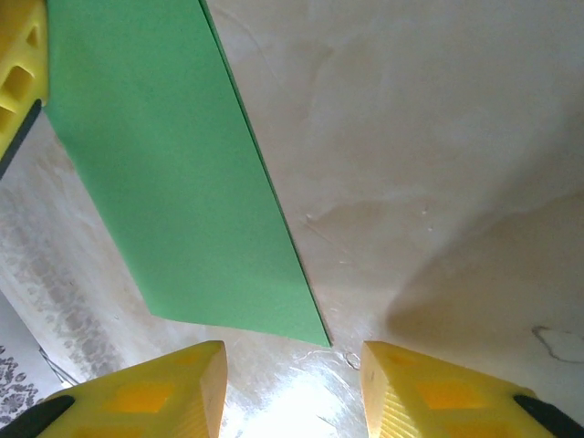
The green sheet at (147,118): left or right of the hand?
Left
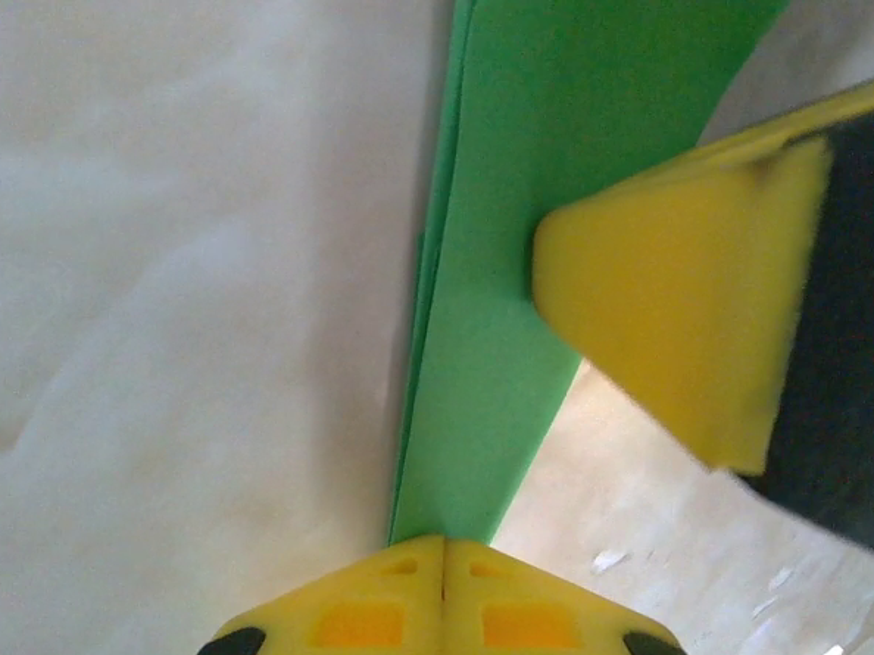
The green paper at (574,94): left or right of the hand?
Right
